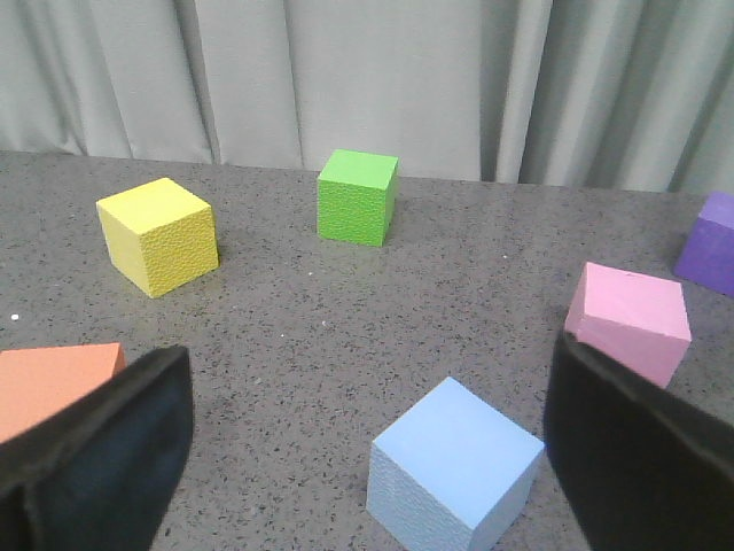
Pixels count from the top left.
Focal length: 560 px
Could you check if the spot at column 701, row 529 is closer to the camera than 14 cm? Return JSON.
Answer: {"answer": true}
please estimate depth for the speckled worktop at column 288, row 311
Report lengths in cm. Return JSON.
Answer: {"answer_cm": 42.8}
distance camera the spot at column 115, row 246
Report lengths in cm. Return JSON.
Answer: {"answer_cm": 43.7}
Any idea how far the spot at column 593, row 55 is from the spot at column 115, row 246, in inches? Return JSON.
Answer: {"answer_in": 18.6}
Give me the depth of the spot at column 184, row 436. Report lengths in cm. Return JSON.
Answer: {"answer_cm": 9.8}
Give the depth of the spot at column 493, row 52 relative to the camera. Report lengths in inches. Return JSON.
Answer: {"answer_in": 22.1}
